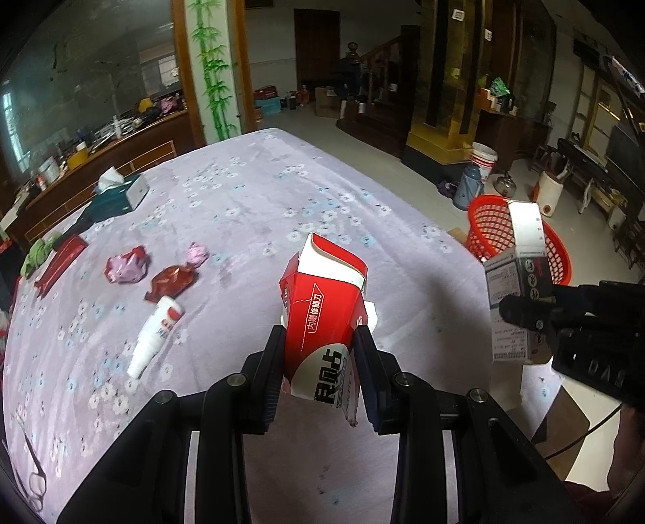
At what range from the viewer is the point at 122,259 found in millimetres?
253

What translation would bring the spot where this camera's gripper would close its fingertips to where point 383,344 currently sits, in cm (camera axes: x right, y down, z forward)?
(5.8, 3.7, 8.9)

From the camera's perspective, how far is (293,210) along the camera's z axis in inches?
14.37

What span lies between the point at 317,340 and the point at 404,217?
0.279m

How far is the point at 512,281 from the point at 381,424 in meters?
0.135

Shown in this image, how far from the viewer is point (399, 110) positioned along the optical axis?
239.7 centimetres

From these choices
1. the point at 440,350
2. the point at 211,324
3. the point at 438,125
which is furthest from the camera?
the point at 438,125

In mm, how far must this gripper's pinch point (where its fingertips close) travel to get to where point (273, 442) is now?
117

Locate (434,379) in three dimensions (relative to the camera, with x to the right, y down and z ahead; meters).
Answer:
(0.102, 0.100, 0.191)

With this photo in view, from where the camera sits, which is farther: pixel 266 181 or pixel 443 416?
pixel 266 181

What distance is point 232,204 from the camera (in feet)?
1.273

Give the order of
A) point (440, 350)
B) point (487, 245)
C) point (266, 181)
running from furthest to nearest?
point (266, 181) → point (487, 245) → point (440, 350)

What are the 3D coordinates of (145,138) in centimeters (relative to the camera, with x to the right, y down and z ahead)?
(-72.5, -53.7, 72.5)

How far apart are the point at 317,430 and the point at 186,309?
19.1 cm

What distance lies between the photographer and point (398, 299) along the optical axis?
25.2 cm

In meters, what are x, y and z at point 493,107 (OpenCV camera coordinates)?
(1.478, -1.385, 1.399)

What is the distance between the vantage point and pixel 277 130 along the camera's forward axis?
2.147ft

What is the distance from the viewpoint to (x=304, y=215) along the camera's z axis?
0.355 metres

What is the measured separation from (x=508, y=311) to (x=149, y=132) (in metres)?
1.175

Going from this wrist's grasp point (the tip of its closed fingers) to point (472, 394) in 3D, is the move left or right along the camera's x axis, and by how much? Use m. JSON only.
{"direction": "right", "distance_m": 0.050}

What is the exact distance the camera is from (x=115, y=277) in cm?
25.9

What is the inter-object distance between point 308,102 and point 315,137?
1941mm

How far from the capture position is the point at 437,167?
1787 mm

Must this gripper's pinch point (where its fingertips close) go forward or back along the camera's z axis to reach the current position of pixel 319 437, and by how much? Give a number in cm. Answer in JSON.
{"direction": "forward", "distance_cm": 3.5}

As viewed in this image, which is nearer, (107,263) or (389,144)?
(107,263)

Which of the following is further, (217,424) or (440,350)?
(440,350)

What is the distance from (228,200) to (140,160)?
786 millimetres
